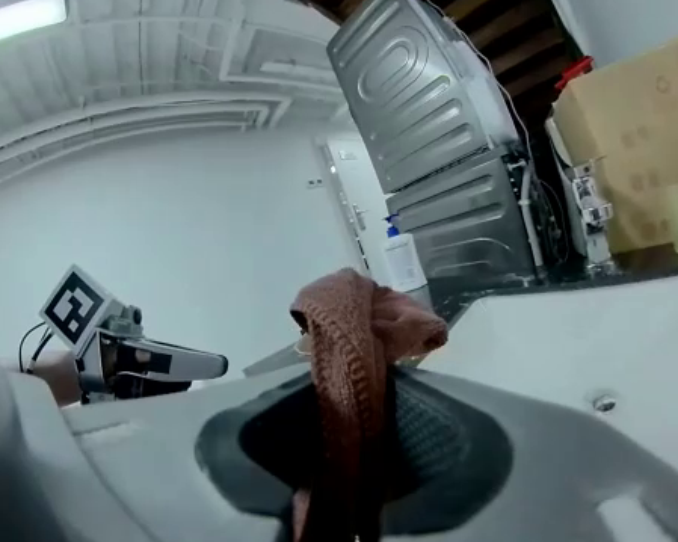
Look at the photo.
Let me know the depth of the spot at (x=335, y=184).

101.1 inches

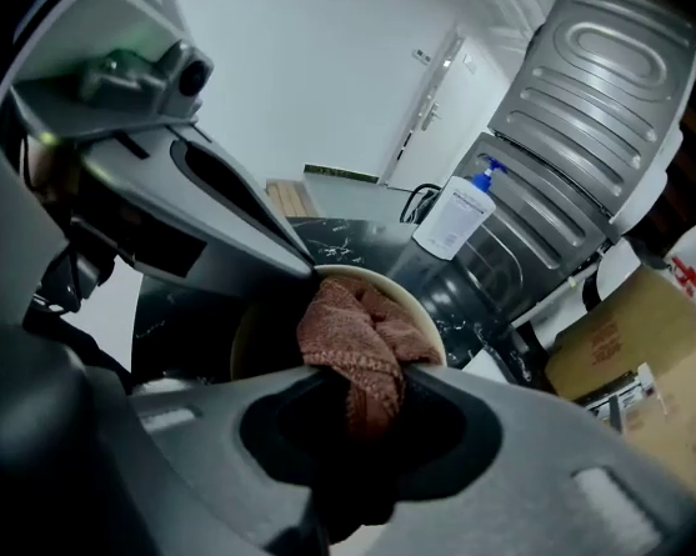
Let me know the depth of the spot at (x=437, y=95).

52.4 inches

